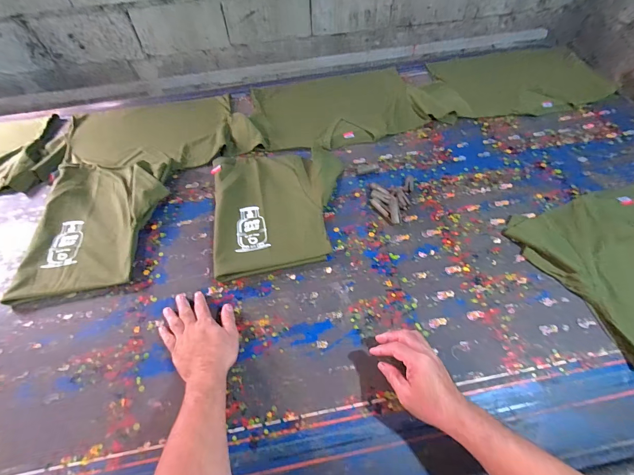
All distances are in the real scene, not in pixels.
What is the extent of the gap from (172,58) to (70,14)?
1.251 ft

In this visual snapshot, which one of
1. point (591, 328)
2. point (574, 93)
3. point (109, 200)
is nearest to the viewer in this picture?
point (591, 328)

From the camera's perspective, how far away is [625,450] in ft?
1.712

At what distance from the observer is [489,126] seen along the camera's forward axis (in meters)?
0.929

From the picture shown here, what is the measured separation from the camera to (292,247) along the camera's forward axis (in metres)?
0.695

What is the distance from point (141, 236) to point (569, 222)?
96.6 cm

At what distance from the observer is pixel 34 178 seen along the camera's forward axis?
839mm

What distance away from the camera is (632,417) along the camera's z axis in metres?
0.515

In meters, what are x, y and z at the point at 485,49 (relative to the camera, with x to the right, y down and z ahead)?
(0.652, -0.729, 1.218)

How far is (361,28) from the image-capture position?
1.519 meters

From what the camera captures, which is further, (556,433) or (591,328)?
(591,328)

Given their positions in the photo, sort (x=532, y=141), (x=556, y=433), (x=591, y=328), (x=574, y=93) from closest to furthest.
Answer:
(x=556, y=433) < (x=591, y=328) < (x=532, y=141) < (x=574, y=93)

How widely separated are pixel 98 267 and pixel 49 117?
2.283 feet

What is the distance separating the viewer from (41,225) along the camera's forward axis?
74.5 centimetres

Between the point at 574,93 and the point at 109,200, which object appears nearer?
the point at 109,200

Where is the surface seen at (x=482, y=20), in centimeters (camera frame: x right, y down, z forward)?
(84.0, -110.5, 159.4)

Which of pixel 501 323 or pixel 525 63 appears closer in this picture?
pixel 501 323

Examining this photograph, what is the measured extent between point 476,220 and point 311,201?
38.3cm

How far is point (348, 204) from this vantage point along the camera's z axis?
2.533 ft

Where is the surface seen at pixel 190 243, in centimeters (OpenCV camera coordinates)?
(-29.1, 1.4, 71.9)

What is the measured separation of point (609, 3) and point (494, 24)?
52.9 centimetres

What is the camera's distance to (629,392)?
1.698 ft

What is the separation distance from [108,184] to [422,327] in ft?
2.704
